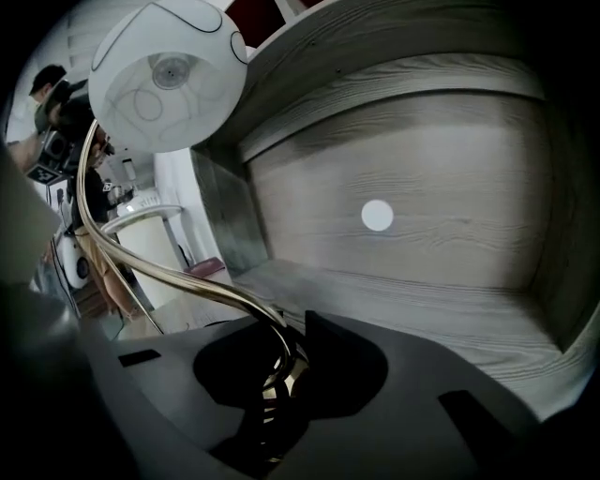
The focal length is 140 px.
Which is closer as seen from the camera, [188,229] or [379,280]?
[379,280]

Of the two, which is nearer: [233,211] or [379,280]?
[379,280]

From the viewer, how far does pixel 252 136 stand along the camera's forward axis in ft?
0.889

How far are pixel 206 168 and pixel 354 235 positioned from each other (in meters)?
0.361

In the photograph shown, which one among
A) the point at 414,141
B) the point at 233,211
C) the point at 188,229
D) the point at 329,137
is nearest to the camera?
the point at 414,141

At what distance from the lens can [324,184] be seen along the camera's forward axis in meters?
0.239

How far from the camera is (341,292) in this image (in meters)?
0.228

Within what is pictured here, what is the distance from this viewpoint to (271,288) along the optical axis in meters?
0.282

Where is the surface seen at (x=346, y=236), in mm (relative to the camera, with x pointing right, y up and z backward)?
(85, 5, -253)

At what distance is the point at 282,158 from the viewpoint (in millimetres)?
270

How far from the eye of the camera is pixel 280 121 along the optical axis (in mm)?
221

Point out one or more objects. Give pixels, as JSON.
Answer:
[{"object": "curved gold stem", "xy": [169, 275]}]

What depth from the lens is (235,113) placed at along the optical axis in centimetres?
18.7

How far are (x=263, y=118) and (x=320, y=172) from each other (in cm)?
16.1

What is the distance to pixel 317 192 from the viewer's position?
25.5cm

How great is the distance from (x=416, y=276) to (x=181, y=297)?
1.698 ft

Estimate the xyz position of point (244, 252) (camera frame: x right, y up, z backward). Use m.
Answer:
(-0.150, -0.035, -0.367)

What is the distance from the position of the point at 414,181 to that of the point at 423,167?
0.023m
